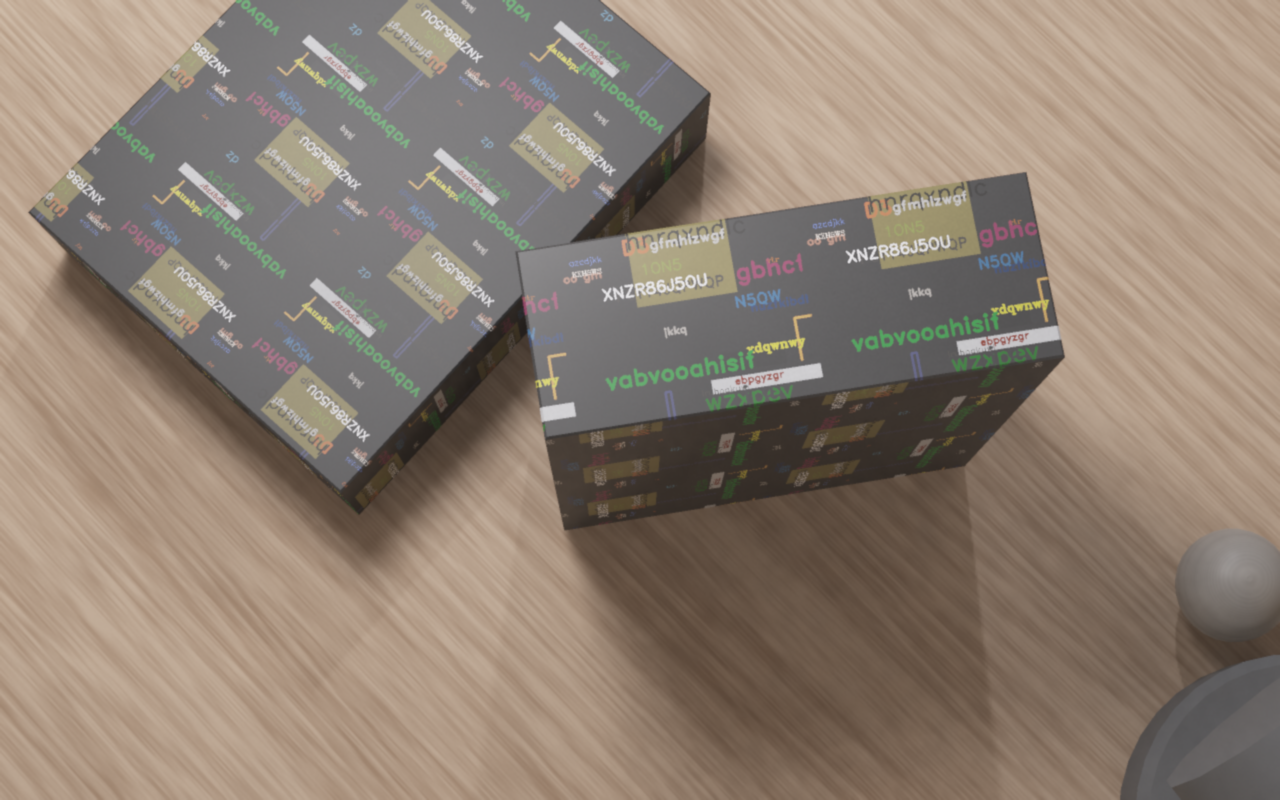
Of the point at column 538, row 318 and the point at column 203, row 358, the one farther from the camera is the point at column 203, row 358.
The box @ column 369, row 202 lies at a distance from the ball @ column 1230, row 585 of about three hundred forty-nine millimetres.
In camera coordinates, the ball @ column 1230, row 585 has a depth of seven hundred seventy-nine millimetres.
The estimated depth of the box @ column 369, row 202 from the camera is seven hundred ninety-two millimetres.
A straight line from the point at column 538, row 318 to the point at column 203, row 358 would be one hundred ninety-two millimetres long.
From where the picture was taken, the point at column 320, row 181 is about seven hundred ninety-three millimetres away.
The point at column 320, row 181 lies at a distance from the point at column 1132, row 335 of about three hundred twenty-four millimetres.
